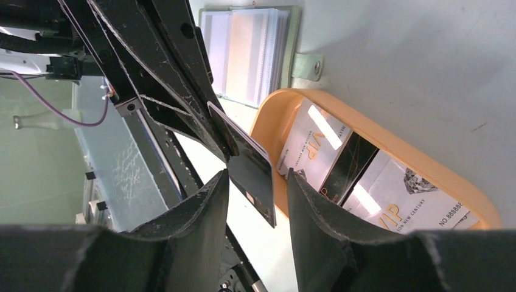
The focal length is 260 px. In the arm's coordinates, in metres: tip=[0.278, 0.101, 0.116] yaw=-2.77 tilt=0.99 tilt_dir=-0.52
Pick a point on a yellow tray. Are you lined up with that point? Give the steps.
Yellow tray: at (280, 106)
Where the gripper would land if lowered straight down: (257, 175)
Gap right in the picture ≈ -0.055 m, after correcting for the viewing angle (in raw pixels, the point is right of the landing spot)
Gap up in the picture ≈ 0.036 m
Picture right, in the arm's axes = (cos(yaw), sin(yaw)) = (cos(-2.77), sin(-2.77)) = (-0.932, -0.363)
Picture up, in the arm's axes = (-sin(yaw), cos(yaw)) = (0.363, -0.932)
Move = gap right × picture right + gap up × picture up = -0.055 × (-0.932, -0.363) + 0.036 × (0.363, -0.932) = (0.064, -0.014) m
New position = tip + move = (0.278, 0.101) + (0.064, -0.014) = (0.342, 0.087) m
Length of the move = √(0.064² + (-0.014)²) = 0.066 m
Lined up (within 0.02 m)? 0.066 ≥ 0.02, so no
